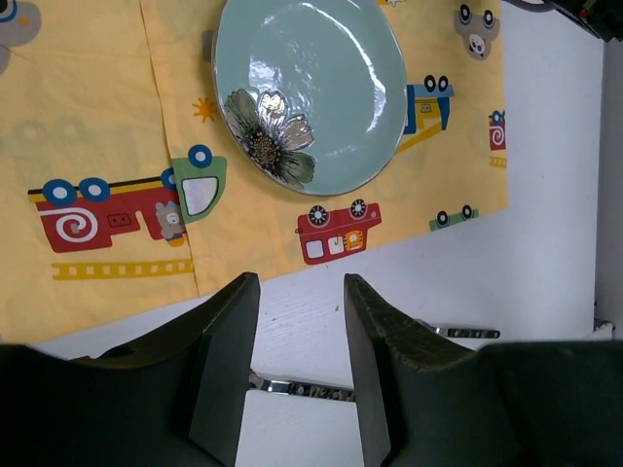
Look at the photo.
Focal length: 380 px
Camera distance of the spot at pixel [477, 311] (centimeters)?
51.4 cm
distance from the spot at pixel [520, 223] to the spot at pixel [140, 344] (centimeters)?
57.4 cm
How far does the spot at pixel [80, 223] lie from the point of view of this shot (centimeters)?
26.2 cm
how far away is the spot at pixel [477, 311] from the spot at pixel [80, 223]
I need it in centimeters.
47.2 cm
Give an estimate of the distance between the spot at pixel [44, 70] and the spot at pixel [172, 248]. I need it in centimeters.
14.3 cm
How far is the spot at pixel [44, 70] from me, looking through this camera (centimeters)?
24.4 cm
Camera-to-spot at pixel [205, 212] range (centimeters)?
30.7 cm
